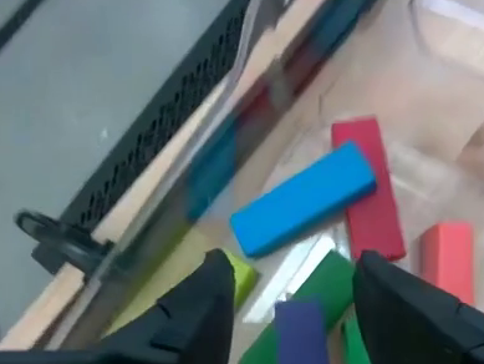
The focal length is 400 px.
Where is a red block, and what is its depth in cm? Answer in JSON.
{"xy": [446, 241], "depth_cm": 17.9}
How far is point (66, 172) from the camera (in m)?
1.260
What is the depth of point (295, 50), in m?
0.234
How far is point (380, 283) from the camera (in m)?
0.086
